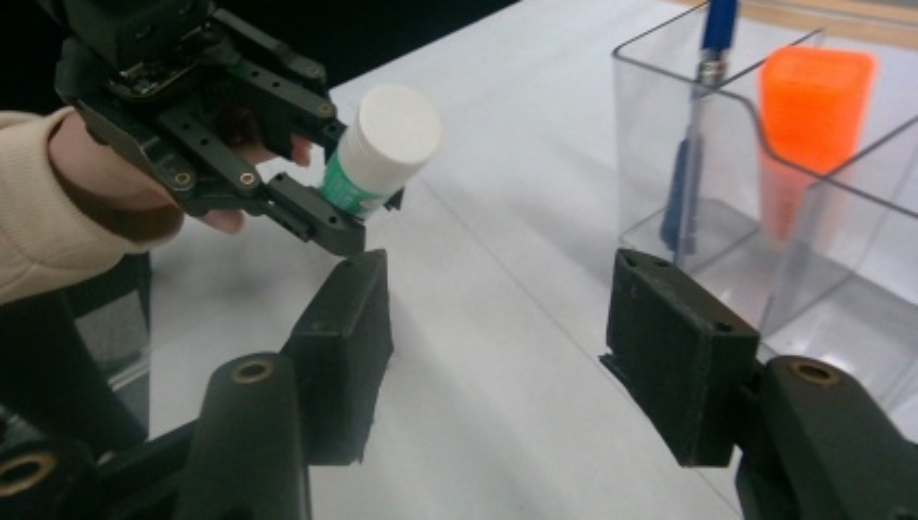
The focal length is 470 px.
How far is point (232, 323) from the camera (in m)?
0.28
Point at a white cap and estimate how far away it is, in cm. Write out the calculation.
Pixel: (399, 122)
Edge pixels: (363, 189), (417, 92)
Apparent size = sqrt((417 - 363)^2 + (189 - 92)^2) = 111 px
Physical size ≈ 3.8 cm
Depth = focal length * physical size / apparent size = 470 * 3.8 / 111 = 16.1 cm
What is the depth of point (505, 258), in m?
0.26
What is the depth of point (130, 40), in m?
0.17
